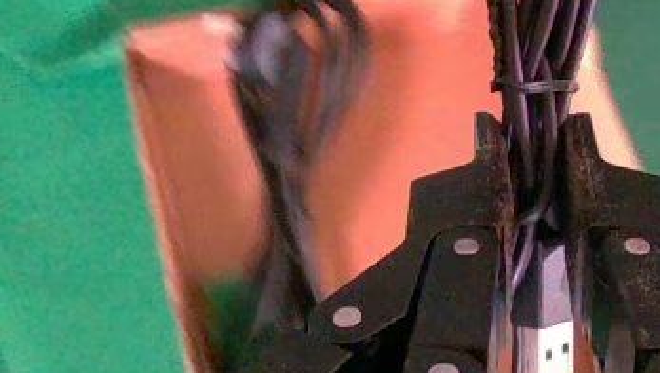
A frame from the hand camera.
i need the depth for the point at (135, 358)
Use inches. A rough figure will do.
15 inches

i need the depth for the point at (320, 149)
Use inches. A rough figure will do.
17 inches

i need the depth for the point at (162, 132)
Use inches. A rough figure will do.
17 inches

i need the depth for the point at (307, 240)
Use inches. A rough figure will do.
16 inches

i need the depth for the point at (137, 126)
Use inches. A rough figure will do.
16 inches

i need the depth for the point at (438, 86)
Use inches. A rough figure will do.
18 inches

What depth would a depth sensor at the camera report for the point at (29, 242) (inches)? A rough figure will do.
16 inches

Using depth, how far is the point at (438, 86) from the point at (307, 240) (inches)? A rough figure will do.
4 inches

